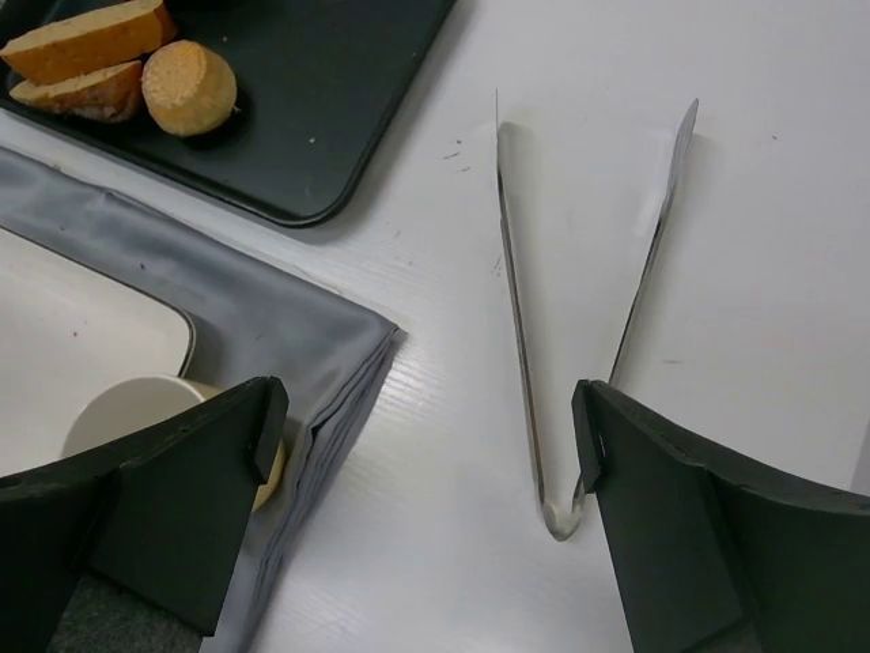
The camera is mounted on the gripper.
finger-to-round bun located at (188,82) gap	32.7 cm
finger-to-black tray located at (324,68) gap	33.3 cm
the white plate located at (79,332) ahead of fingertips along the gripper's pointing direction	14.0 cm
